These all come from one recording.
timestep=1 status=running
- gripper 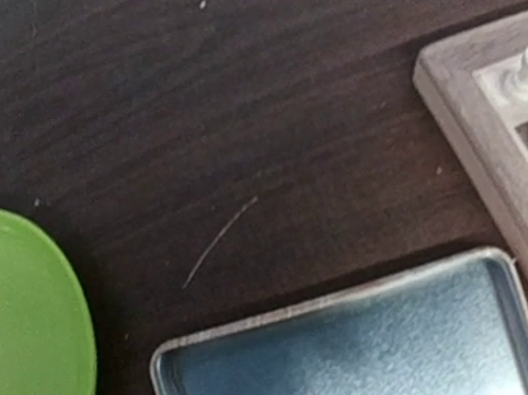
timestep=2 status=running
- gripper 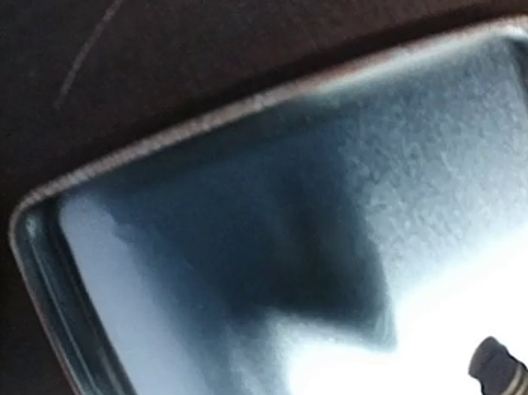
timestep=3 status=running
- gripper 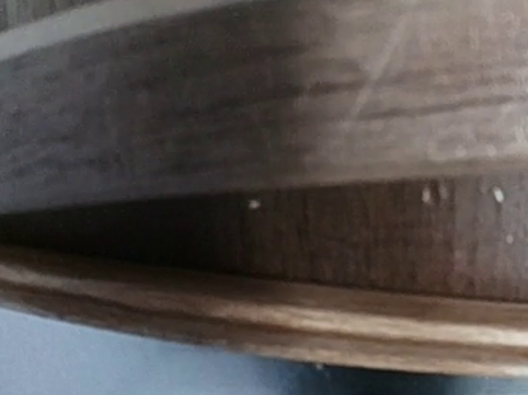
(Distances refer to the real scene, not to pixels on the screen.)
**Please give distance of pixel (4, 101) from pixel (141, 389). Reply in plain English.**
That's roughly 6.2 centimeters.

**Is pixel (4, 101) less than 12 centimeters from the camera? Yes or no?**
yes

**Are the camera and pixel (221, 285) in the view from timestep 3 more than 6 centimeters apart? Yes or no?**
yes

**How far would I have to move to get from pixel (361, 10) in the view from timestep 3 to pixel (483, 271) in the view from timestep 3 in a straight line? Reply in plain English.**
Roughly 4.7 centimeters.

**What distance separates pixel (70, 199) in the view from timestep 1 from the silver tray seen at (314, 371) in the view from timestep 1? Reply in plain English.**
My estimate is 15.3 centimeters.

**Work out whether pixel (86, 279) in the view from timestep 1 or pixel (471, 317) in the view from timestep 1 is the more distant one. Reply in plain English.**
Pixel (86, 279) in the view from timestep 1 is more distant.

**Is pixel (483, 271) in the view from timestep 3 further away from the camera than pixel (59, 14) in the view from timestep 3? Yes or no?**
yes

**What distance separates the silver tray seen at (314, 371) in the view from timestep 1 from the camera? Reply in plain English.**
The depth is 21.4 centimeters.

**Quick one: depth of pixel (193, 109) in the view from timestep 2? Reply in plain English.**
Approximately 14.6 centimeters.

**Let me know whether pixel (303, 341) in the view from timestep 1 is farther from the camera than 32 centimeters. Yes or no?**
no

